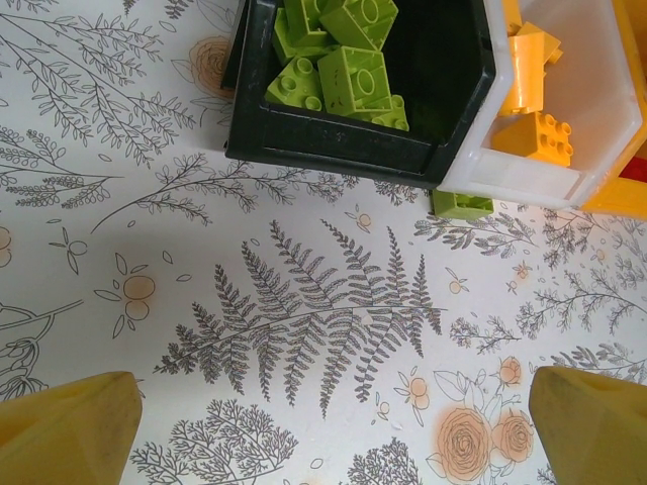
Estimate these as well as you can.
1. Can you tell me the distance from the gripper's fingers to the black bin at (334, 141)? Measure in cm. Answer in JSON.
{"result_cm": 12.9}
